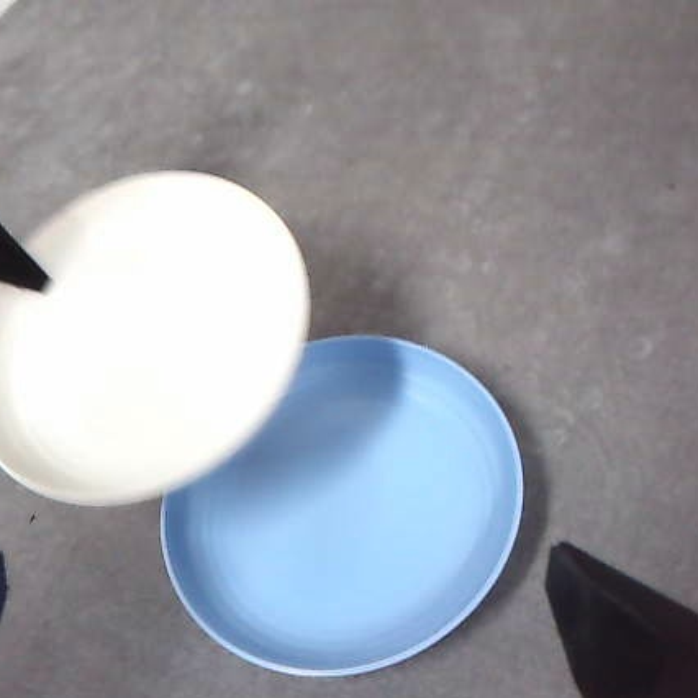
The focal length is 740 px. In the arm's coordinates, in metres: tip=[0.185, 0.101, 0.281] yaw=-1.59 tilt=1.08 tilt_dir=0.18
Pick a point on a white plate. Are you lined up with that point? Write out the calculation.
White plate: at (135, 336)
Going straight down, the gripper lands: below the image
Error right in the image ≈ -0.138 m
Error up in the image ≈ 0.226 m
Image right, in the arm's axes = (cos(yaw), sin(yaw)) = (cos(-1.59), sin(-1.59)) = (-0.019, -1.000)
Image up, in the arm's axes = (-sin(yaw), cos(yaw)) = (1.000, -0.019)
Move = error right × image right + error up × image up = -0.138 × (-0.019, -1.000) + 0.226 × (1.000, -0.019) = (0.229, 0.134) m
Target = tip + move = (0.185, 0.101) + (0.229, 0.134) = (0.414, 0.235) m
Distance to move = √(0.229² + 0.134²) = 0.265 m
Lined up (within 0.02 m)? 0.265 ≥ 0.02, so no
